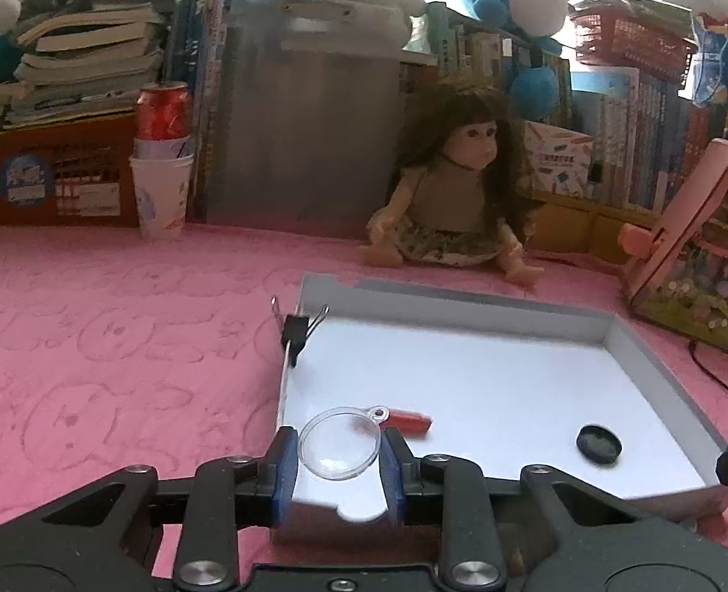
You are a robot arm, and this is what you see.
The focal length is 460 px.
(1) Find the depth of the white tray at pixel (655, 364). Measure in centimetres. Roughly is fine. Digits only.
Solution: 34
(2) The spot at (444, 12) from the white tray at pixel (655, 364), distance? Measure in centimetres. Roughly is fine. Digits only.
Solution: 52
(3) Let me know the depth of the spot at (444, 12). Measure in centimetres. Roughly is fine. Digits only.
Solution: 55
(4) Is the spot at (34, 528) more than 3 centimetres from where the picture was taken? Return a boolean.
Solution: True
